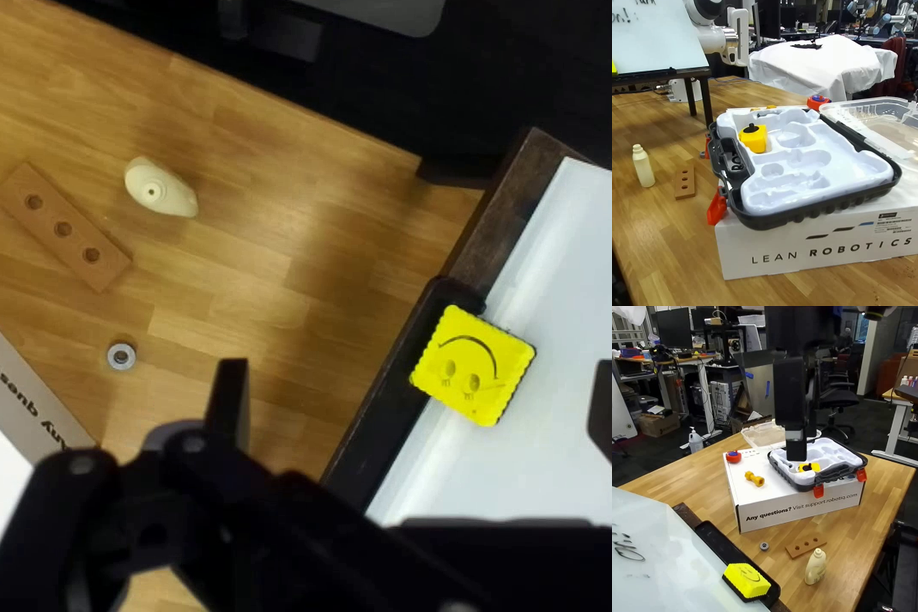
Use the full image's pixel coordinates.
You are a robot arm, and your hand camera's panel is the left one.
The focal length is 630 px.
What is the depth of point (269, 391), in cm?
58.8
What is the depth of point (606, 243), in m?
0.332
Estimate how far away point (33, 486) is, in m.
0.102
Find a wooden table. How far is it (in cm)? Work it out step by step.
Location: (271, 277)
Opposite edges: (12, 341), (140, 42)
Span in pixels = sqrt((140 - 12)^2 + (341 - 42)^2) = 325 px
True span: about 27.1 cm
Depth = focal length * true span / span in pixels = 630 * 27.1 / 325 = 52.5 cm
